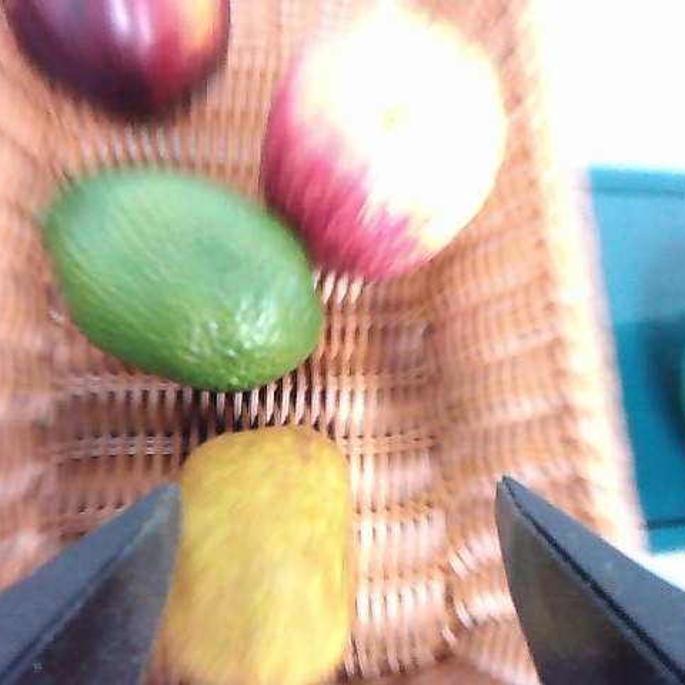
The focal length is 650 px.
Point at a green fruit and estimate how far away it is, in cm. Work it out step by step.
Location: (181, 278)
Edge pixels: (43, 227), (322, 329)
Size in pixels = √((322 - 43)² + (329 - 227)²) = 297 px
True size ≈ 8.5 cm
Depth = focal length · true size / size in pixels = 650 · 8.5 / 297 = 18.6 cm
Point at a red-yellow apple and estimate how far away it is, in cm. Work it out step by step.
Location: (388, 137)
Edge pixels: (299, 55), (467, 223)
Size in pixels = √((467 - 299)² + (223 - 55)²) = 238 px
True size ≈ 6.8 cm
Depth = focal length · true size / size in pixels = 650 · 6.8 / 238 = 18.6 cm
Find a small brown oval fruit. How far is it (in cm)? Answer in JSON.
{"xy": [259, 550], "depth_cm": 16.3}
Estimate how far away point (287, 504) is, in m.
0.17
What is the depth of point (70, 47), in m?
0.19
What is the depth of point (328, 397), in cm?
22.2
